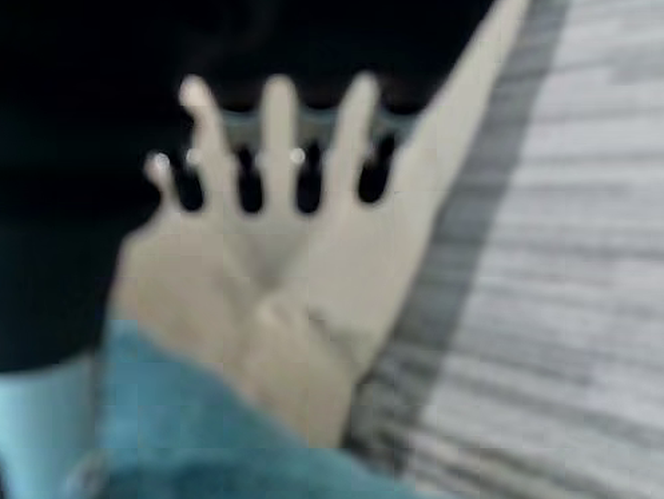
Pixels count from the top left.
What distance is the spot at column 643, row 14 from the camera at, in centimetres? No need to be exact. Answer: 64 centimetres.
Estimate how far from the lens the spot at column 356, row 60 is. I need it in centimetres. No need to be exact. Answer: 8 centimetres.
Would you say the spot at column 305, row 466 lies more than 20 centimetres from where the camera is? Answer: No.
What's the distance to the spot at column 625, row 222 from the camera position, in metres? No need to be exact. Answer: 0.46 metres.
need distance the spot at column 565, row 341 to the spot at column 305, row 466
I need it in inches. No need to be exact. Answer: 14 inches.
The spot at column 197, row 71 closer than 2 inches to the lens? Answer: No.
